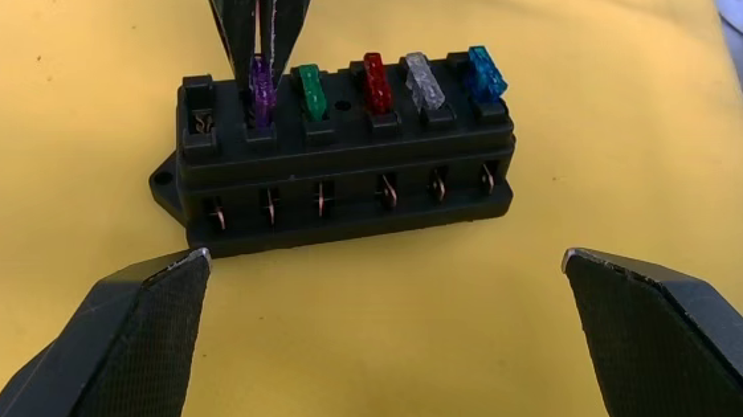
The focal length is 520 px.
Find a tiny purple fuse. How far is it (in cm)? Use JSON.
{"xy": [262, 89], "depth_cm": 13.7}
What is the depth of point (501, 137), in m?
0.147
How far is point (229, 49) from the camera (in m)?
0.131
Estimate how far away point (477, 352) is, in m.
0.134
